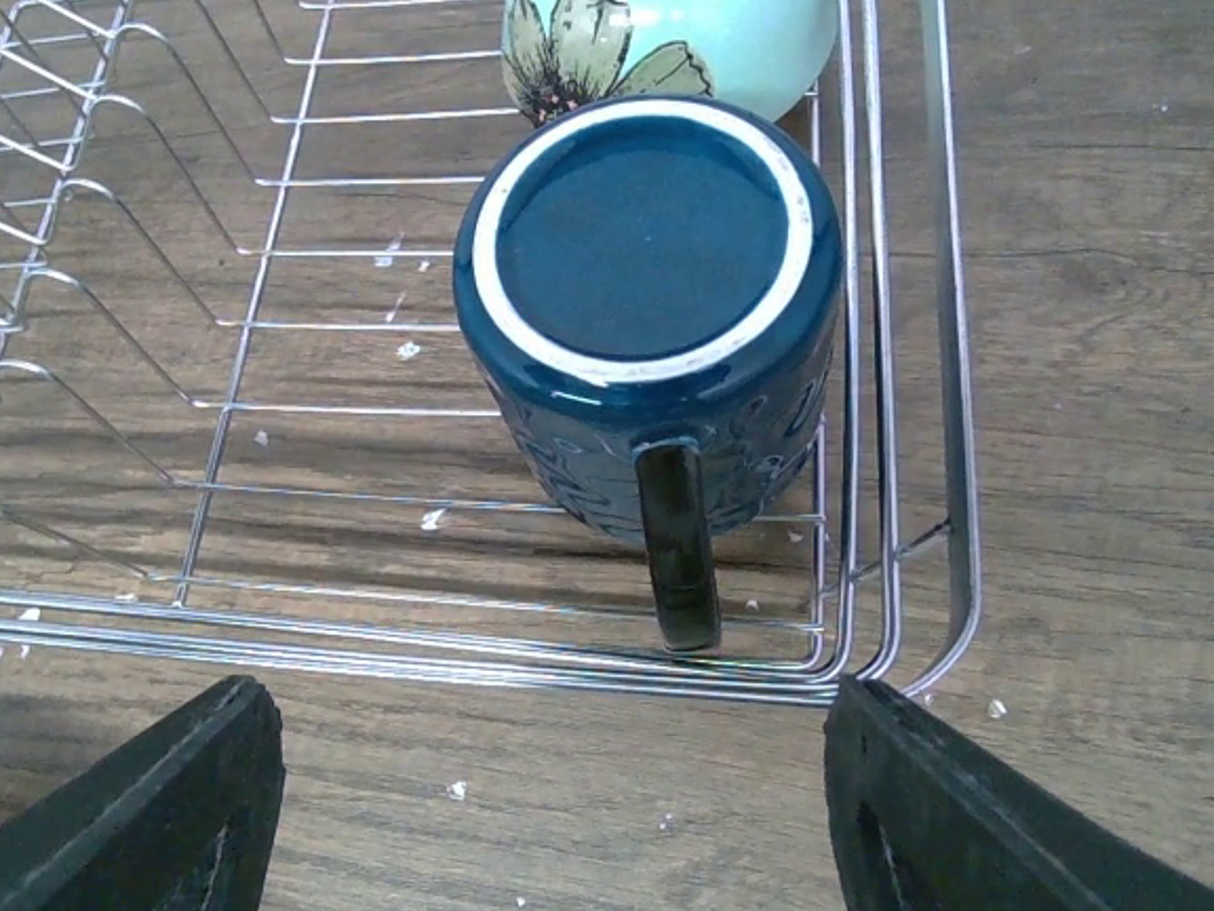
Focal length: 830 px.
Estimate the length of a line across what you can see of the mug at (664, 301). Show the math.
True span ≈ 10.8 cm
Edge pixels: (566, 117), (769, 498)
Span in pixels = √((769 − 566)² + (498 − 117)²) = 432 px
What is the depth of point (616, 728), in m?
0.24
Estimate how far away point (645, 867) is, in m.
0.23
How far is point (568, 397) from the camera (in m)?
0.16
